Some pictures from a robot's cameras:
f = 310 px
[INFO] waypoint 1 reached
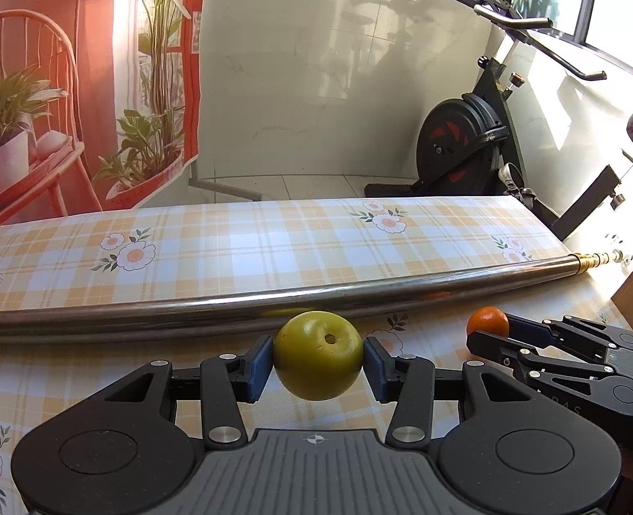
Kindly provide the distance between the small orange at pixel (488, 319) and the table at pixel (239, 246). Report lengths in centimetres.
about 22.3 centimetres
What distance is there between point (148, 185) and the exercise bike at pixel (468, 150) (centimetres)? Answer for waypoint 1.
about 106.3 centimetres
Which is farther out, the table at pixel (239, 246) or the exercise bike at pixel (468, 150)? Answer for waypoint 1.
the exercise bike
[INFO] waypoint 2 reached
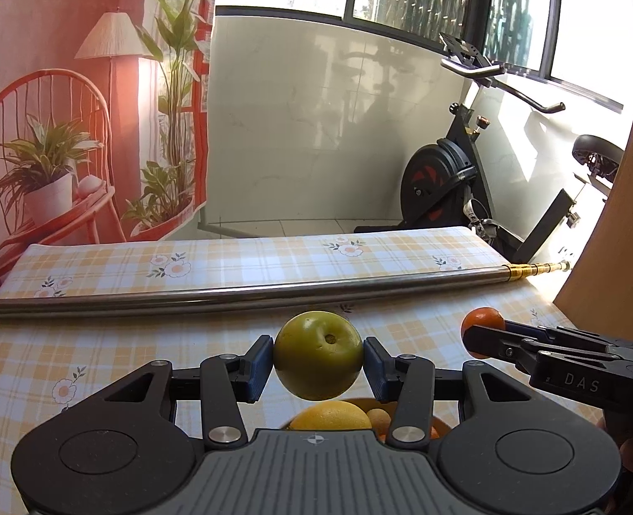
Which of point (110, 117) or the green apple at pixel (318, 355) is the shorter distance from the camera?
the green apple at pixel (318, 355)
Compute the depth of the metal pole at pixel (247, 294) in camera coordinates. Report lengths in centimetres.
about 34.5 centimetres
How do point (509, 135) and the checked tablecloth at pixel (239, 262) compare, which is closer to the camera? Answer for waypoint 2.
the checked tablecloth at pixel (239, 262)
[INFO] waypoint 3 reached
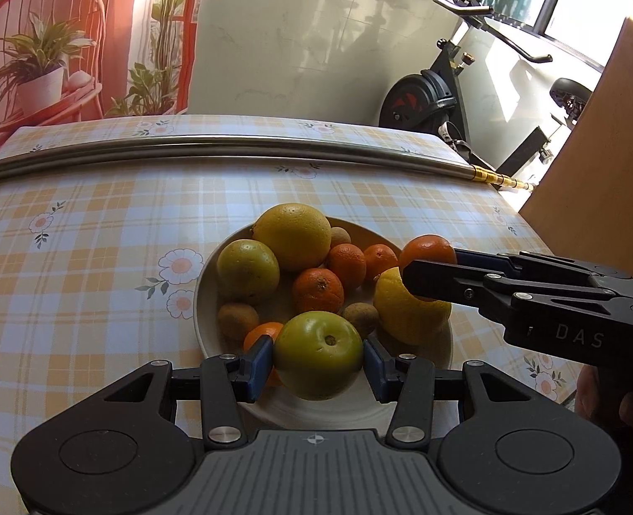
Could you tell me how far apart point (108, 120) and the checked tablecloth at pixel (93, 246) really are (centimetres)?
about 31.0 centimetres
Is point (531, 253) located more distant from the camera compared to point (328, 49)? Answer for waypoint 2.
no
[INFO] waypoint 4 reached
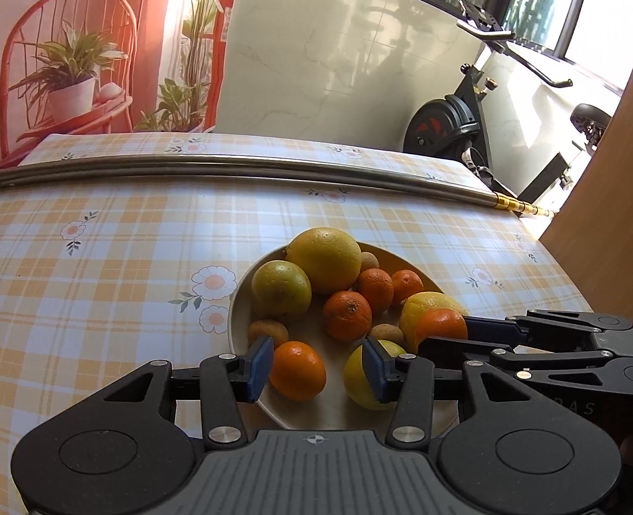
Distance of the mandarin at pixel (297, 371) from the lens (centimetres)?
about 17.8 centimetres
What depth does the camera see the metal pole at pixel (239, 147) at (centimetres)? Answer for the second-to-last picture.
about 36.3 centimetres
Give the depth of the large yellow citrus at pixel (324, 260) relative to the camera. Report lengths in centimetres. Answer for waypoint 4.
about 24.1 centimetres
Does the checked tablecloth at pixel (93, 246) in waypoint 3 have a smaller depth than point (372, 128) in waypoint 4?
yes
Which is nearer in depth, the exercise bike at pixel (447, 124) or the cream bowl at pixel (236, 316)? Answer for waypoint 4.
the cream bowl
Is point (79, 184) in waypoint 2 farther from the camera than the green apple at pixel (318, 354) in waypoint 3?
yes
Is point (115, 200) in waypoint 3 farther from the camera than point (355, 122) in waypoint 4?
no
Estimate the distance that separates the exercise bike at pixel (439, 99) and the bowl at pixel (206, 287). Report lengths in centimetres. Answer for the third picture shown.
about 121.8 centimetres
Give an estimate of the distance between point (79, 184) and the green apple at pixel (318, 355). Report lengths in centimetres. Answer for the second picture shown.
about 74.1 centimetres
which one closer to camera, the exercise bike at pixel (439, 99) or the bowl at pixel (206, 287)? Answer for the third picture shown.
the bowl
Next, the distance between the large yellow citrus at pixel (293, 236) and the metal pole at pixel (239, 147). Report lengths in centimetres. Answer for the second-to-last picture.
about 19.6 centimetres
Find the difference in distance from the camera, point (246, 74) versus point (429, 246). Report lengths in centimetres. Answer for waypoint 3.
about 106.2 centimetres
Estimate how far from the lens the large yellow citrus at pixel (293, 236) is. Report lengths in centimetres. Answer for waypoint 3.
about 23.0 centimetres
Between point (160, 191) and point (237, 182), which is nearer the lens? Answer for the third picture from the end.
point (160, 191)
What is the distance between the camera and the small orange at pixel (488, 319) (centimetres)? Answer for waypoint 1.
about 20.6 centimetres
